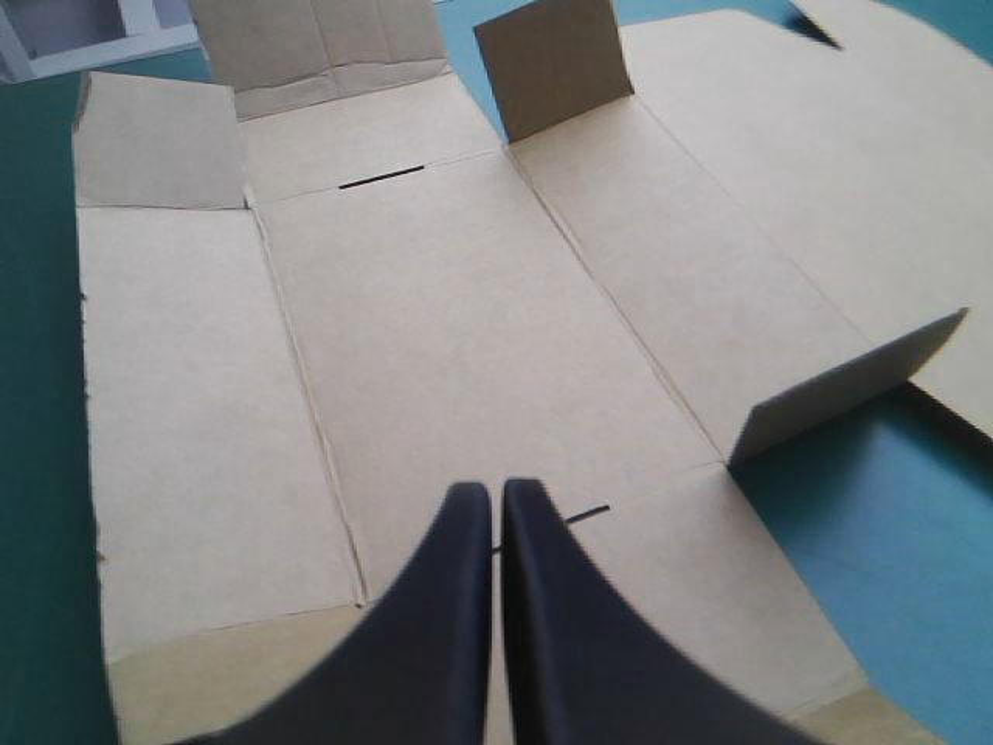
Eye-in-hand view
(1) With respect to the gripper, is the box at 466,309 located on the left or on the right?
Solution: Left!
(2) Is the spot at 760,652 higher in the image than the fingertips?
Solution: No
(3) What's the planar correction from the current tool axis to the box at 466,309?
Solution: 1.3 cm left, 7.0 cm down
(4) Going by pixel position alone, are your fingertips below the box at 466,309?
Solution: Yes
